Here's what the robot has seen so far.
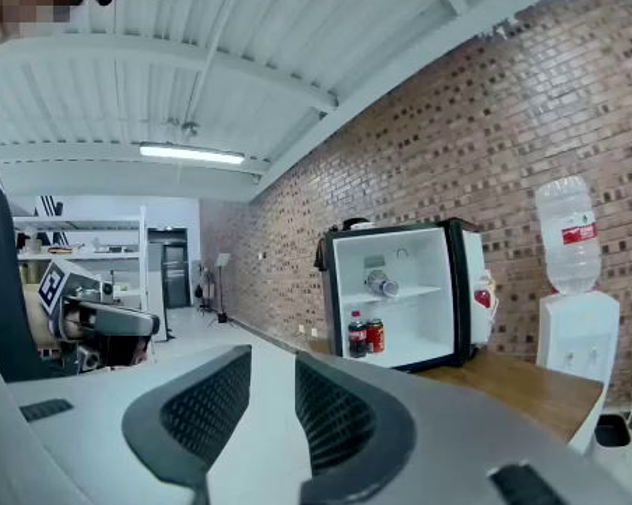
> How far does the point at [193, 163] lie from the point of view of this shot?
2.71 m.
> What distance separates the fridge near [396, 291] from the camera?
0.71 m.
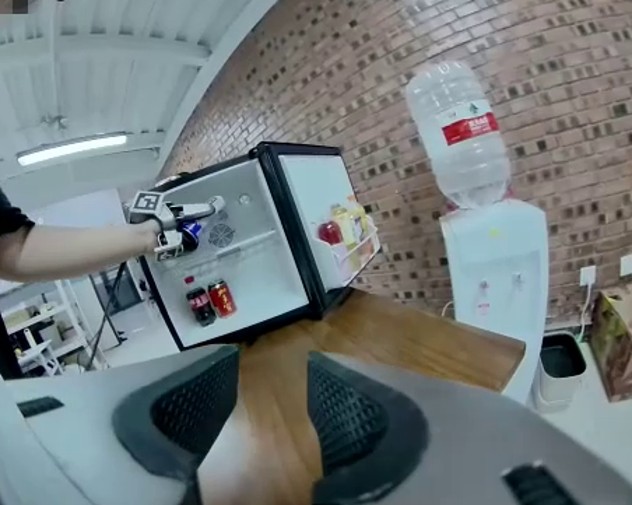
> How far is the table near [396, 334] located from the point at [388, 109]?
1.03 m.
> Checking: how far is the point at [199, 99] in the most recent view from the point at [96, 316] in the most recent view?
3.86 m.
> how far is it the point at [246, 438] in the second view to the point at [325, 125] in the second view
1.36 m.
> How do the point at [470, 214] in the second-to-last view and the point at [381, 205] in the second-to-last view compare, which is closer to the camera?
The point at [470, 214] in the second-to-last view.
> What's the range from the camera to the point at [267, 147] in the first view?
2.85 m.
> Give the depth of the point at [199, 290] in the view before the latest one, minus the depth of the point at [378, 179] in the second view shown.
4.03 m.
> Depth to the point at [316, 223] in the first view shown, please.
2.36 m.
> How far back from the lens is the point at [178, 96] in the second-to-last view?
1.52 m.
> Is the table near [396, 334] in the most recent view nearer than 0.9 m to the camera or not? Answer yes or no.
Yes.
